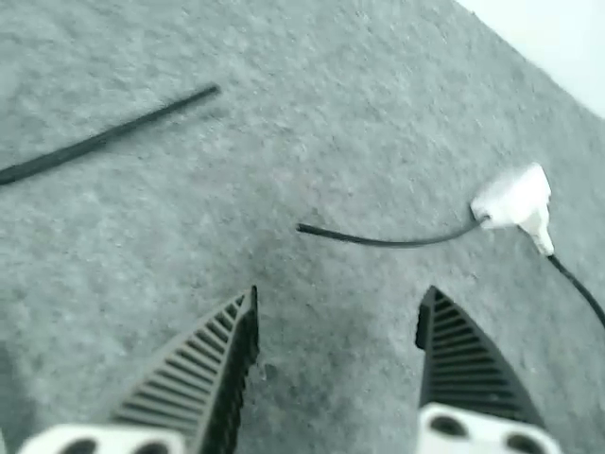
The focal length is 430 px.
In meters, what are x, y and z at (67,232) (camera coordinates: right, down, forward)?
(-0.088, 0.002, 0.161)

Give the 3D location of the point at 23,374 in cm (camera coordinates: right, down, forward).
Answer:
(-9.1, 4.8, 14.0)

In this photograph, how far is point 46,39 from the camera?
18.2 cm

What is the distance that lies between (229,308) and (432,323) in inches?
2.01

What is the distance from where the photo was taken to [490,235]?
0.277m

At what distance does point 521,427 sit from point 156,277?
137mm

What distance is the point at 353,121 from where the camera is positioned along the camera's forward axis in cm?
25.4

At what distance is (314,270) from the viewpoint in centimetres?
20.5

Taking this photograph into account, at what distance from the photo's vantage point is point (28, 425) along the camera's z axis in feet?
0.447

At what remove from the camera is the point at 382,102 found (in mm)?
272

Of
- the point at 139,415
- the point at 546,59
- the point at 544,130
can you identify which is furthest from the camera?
the point at 546,59

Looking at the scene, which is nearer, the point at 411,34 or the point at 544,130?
the point at 411,34

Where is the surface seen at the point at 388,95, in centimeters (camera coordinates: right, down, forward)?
(5.8, -8.7, 27.8)

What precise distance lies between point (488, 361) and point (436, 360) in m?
0.011

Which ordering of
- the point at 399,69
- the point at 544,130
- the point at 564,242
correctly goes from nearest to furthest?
the point at 399,69
the point at 564,242
the point at 544,130

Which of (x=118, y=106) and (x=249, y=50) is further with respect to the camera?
(x=249, y=50)

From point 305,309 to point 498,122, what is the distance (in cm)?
23.2

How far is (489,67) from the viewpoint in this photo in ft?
1.146

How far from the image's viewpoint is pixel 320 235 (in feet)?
0.702

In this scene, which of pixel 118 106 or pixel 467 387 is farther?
pixel 118 106

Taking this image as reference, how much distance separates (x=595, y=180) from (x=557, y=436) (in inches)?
9.07

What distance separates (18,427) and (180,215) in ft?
0.303

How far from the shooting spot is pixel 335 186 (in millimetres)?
230
